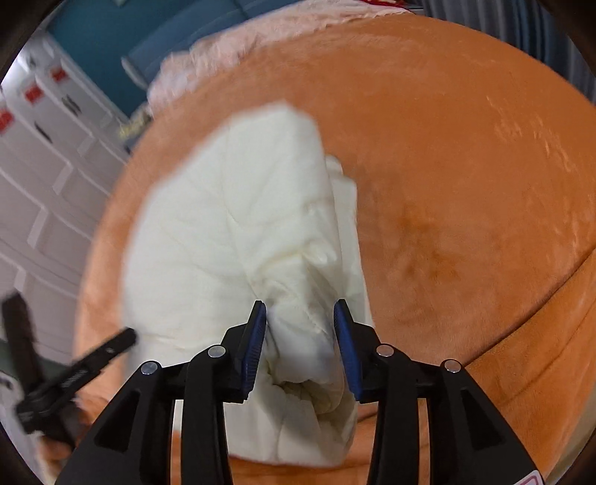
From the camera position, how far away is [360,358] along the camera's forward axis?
76 mm

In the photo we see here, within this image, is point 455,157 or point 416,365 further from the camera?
point 455,157

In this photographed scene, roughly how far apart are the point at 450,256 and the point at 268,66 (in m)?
0.85

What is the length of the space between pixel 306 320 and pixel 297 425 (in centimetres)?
6.2

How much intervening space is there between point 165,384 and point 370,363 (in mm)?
75

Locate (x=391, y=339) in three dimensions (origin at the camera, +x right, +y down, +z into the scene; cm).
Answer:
(7.1, 6.8, 15.8)

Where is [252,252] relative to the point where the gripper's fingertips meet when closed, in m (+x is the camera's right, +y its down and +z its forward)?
(-0.031, -0.036, 0.019)

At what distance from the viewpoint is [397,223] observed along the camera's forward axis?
199 millimetres

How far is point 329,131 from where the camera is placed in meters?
0.30

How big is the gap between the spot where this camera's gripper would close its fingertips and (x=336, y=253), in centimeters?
4.1

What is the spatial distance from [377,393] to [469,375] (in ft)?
0.12

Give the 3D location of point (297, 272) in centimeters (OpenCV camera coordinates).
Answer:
(-0.1, 1.2, 12.6)

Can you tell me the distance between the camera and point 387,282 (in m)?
0.18

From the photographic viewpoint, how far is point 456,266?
15.8 centimetres

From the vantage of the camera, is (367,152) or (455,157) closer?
(455,157)

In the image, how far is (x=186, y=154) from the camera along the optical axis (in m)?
0.49

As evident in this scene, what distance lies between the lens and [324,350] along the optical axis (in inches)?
4.26

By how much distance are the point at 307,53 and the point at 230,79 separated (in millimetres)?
373

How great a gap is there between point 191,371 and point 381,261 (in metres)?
0.17

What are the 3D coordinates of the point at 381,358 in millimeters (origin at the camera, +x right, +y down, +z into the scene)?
(29, 38, 71)

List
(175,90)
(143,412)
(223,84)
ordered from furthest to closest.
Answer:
1. (175,90)
2. (223,84)
3. (143,412)

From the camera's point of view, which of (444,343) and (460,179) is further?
(460,179)

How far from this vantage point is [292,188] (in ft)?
0.48

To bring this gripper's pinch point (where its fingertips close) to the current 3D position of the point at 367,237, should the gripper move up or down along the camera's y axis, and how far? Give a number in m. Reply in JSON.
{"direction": "up", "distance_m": 0.049}

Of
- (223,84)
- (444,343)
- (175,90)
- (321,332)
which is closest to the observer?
(321,332)

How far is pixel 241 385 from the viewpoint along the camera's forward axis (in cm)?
6.6

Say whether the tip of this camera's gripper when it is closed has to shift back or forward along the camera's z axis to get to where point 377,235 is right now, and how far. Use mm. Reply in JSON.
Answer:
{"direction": "forward", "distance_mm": 72}
